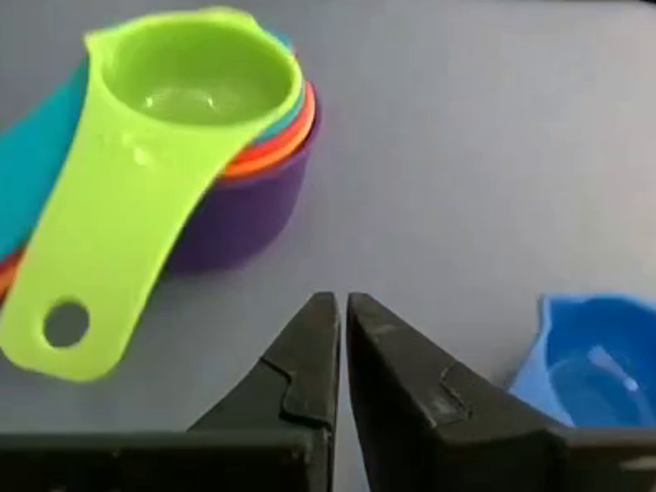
1. What's the camera's distance to the blue cup located at x=620, y=370, in inches?
About 7.5 inches.
2. Tell me how far into the scene the point at x=366, y=207 sits, measured from the camera. I need it in inches.
Approximately 9.7 inches.
3. What distance separates the point at x=482, y=348 from the camera, in inches?
Roughly 8.3 inches from the viewpoint.
4. depth of the point at x=105, y=297
I need it in inches.
About 5.1 inches.
